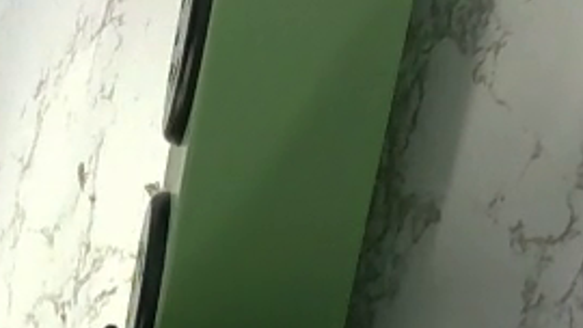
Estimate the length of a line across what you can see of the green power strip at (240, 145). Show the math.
Real size ~ 3.4 cm
Edges: (164, 130), (374, 172)
Size in pixels = sqrt((374 - 164)**2 + (172 - 130)**2) = 214 px
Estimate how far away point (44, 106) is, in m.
0.335
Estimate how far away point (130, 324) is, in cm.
13.7
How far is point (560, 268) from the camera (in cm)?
11.5
